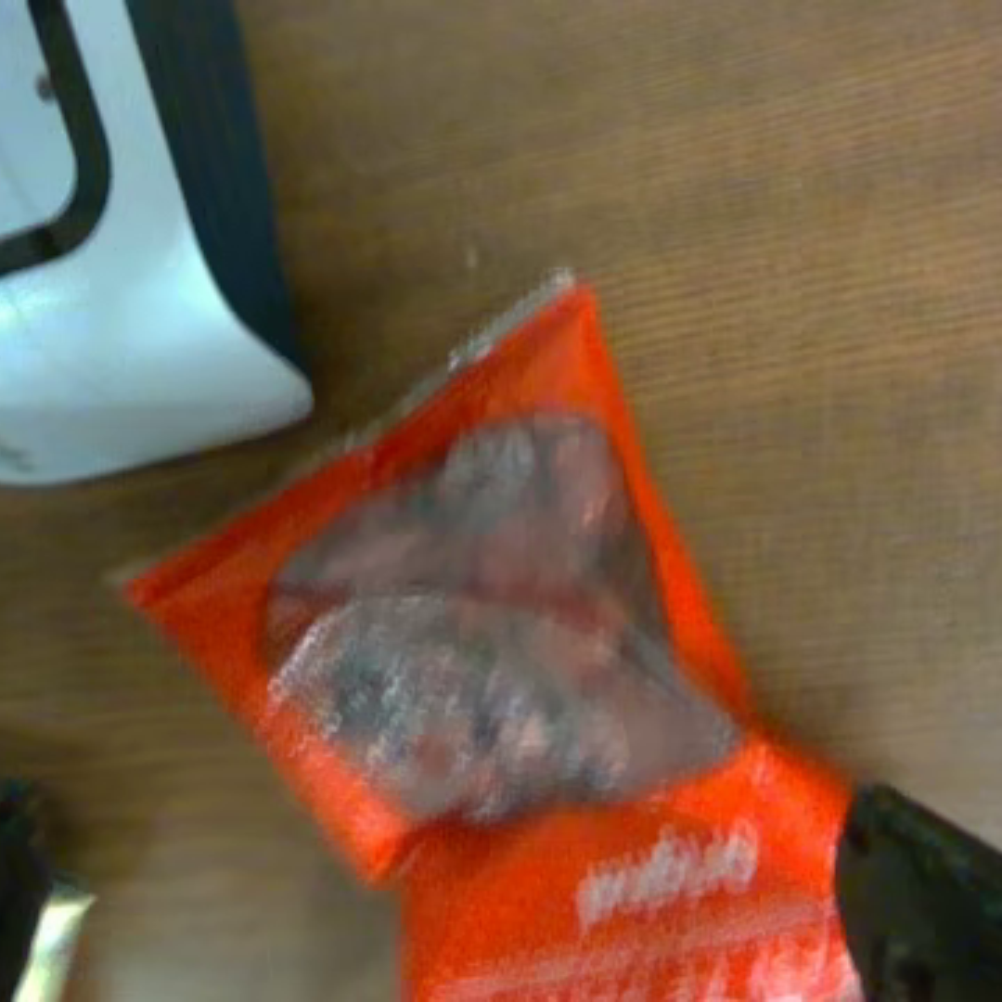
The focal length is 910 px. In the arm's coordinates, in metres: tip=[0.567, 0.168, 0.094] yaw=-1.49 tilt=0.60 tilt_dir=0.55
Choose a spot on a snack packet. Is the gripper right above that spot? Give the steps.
Snack packet: pixel (455, 733)
Going straight down, the gripper lands at: (560, 725)
Error right in the picture ≈ -0.020 m
Error up in the picture ≈ -0.002 m
Picture right, in the arm's axes = (cos(yaw), sin(yaw)) = (cos(-1.49), sin(-1.49)) = (0.081, -0.997)
Picture up, in the arm's axes = (-sin(yaw), cos(yaw)) = (0.997, 0.081)
Move = error right * picture right + error up * picture up = -0.020 * (0.081, -0.997) + (-0.002) * (0.997, 0.081) = (-0.004, 0.020) m
New position = tip + move = (0.567, 0.168) + (-0.004, 0.020) = (0.563, 0.188) m
Distance to move = sqrt((-0.004)^2 + 0.020^2) = 0.02040 m
Lined up (within 0.02 m)? 0.02040 >= 0.02, so no
